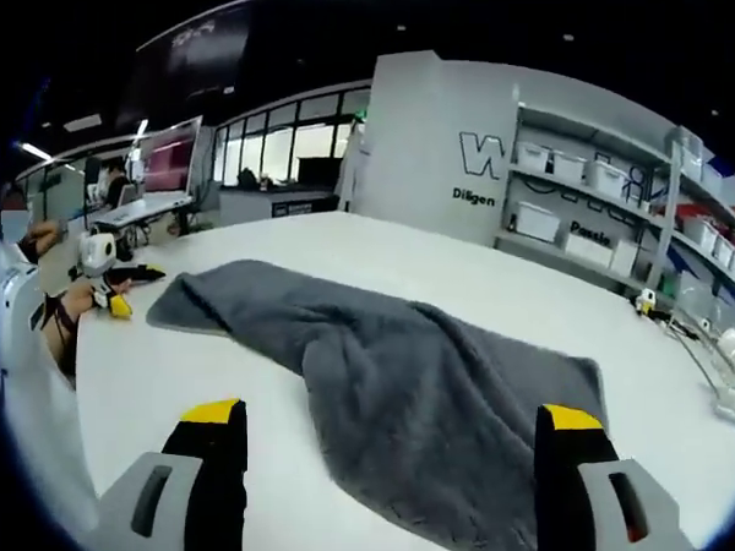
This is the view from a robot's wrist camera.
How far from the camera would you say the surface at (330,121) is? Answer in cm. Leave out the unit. 378.6
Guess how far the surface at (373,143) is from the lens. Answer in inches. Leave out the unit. 108.5
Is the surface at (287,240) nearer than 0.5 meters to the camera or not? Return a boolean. False
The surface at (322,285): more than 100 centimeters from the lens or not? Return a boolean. False
